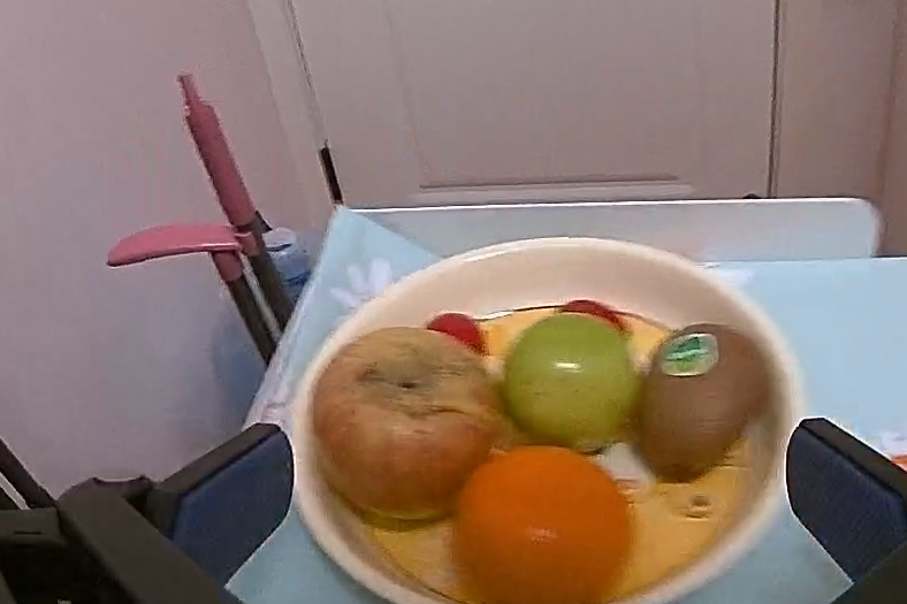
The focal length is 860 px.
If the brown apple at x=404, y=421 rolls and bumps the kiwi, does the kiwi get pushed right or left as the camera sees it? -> right
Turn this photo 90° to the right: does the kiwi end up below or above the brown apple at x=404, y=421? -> below
